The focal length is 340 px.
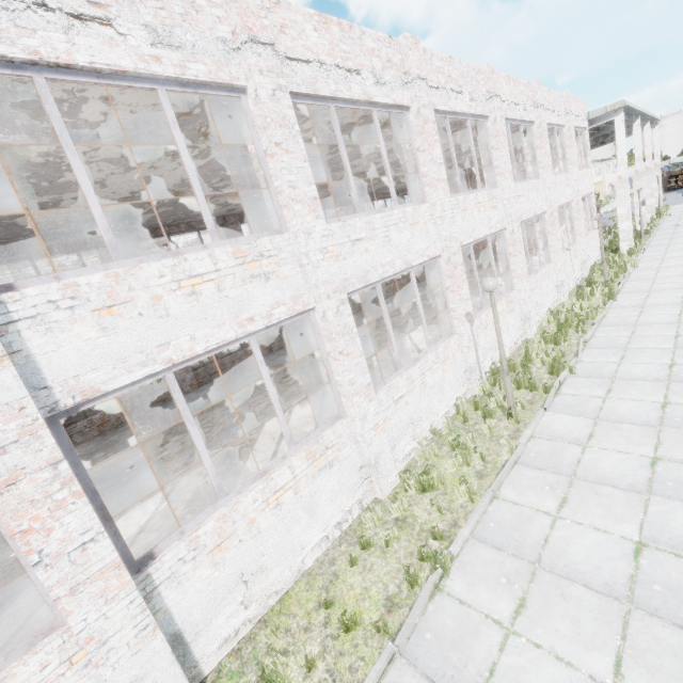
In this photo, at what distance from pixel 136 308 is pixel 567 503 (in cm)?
705

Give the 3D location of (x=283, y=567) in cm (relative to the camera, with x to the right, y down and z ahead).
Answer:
(-94, 364, 550)

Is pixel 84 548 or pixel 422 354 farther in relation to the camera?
pixel 422 354

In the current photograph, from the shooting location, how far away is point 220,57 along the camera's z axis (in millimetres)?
4906

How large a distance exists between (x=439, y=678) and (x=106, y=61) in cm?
810

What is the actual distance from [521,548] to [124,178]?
10.8m

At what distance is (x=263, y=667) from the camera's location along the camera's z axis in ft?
14.0

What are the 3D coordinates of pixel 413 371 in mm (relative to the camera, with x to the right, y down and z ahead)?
(1675, 707, 7941)

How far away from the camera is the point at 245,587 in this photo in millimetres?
5059

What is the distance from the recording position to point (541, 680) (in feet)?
12.0

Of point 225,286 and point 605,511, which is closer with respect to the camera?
point 225,286

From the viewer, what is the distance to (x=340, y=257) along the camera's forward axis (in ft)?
21.1

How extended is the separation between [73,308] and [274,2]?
5749mm

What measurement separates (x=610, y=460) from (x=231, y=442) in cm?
803

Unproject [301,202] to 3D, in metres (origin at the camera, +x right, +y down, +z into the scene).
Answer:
(-0.66, -2.28, 5.59)

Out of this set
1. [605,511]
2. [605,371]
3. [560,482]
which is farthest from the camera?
[605,371]

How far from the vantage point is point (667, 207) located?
3206 centimetres

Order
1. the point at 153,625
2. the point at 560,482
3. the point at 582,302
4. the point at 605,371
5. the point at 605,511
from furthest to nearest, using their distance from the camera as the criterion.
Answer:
the point at 582,302 → the point at 605,371 → the point at 560,482 → the point at 605,511 → the point at 153,625

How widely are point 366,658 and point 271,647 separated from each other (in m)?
1.40

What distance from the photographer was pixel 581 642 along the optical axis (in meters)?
3.85

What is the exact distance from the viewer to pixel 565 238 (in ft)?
72.4

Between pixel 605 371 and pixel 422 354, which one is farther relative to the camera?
pixel 605 371

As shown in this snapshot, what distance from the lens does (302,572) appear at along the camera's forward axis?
575 centimetres
